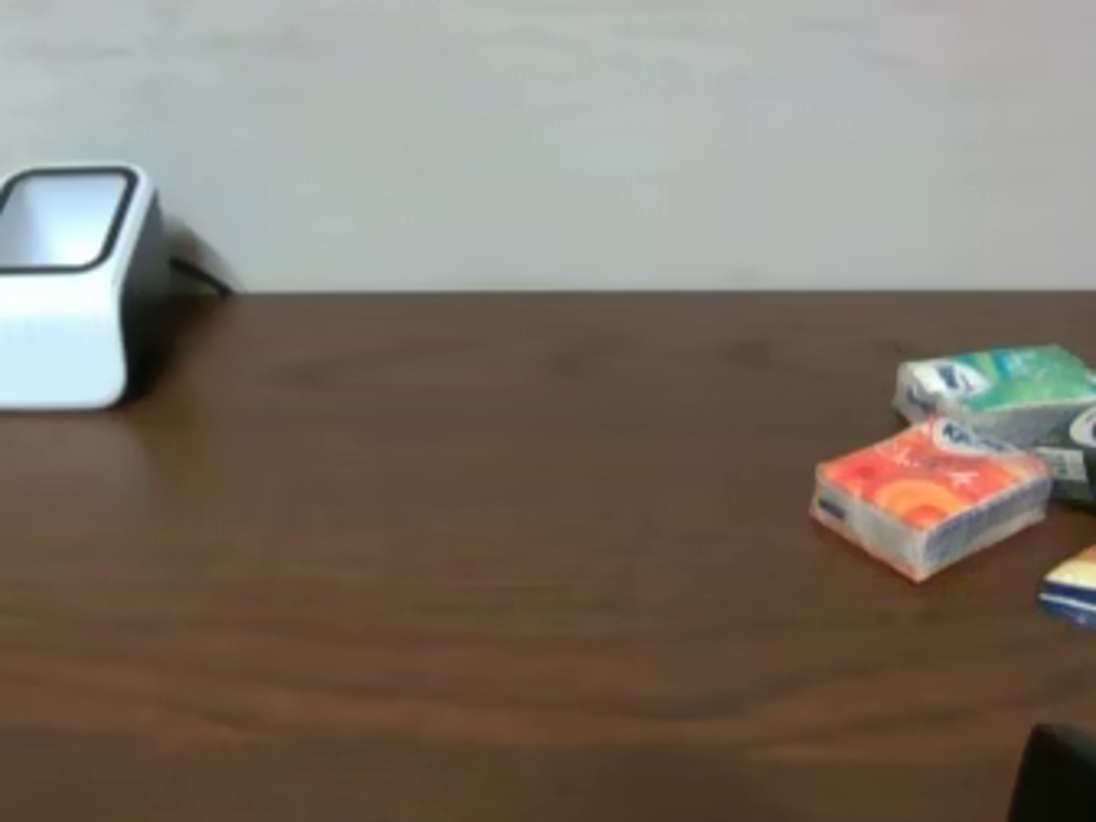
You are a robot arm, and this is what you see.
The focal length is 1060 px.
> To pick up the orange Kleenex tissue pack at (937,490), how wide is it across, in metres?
0.075 m.
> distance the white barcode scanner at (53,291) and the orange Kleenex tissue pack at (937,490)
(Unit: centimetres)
38.1 cm.
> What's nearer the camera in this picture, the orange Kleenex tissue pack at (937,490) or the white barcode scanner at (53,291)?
The orange Kleenex tissue pack.
